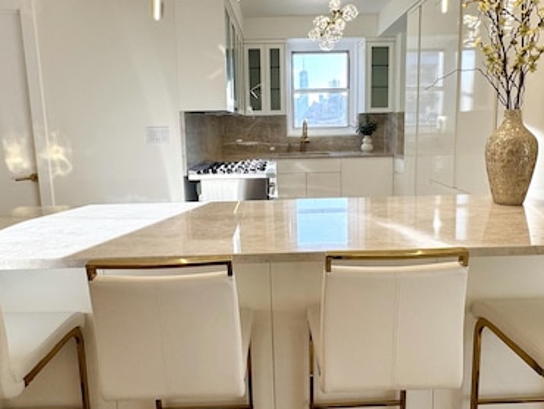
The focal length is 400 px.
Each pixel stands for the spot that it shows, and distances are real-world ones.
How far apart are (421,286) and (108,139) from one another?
266cm

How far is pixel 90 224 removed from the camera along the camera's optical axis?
5.10 feet

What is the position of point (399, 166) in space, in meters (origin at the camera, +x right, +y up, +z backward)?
(1.41, 0.43, -4.41)

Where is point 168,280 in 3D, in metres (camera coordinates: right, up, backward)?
(-0.26, -0.18, -1.02)

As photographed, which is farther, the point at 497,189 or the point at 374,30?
the point at 374,30

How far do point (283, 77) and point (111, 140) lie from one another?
99.0 inches

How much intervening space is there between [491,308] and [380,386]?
1.88 ft

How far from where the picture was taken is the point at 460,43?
2.50 metres

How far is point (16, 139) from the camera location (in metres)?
3.02

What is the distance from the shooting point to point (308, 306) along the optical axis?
1491 mm

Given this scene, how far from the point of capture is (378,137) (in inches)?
203

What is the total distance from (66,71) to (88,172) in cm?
75

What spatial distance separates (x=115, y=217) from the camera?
65.9 inches

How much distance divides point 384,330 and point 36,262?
0.99 m

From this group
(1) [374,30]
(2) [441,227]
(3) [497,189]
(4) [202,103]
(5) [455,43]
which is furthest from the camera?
(1) [374,30]

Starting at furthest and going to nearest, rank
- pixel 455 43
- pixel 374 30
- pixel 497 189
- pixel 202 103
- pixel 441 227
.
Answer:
pixel 374 30
pixel 202 103
pixel 455 43
pixel 497 189
pixel 441 227

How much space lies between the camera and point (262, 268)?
4.94 ft

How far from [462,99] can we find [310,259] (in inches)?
75.8

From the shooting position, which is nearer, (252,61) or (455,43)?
(455,43)

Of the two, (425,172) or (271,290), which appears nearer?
(271,290)

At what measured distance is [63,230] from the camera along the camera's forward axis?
4.84 ft

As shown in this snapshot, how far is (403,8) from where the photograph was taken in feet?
12.1

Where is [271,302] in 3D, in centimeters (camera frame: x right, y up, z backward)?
(0, -36, -154)
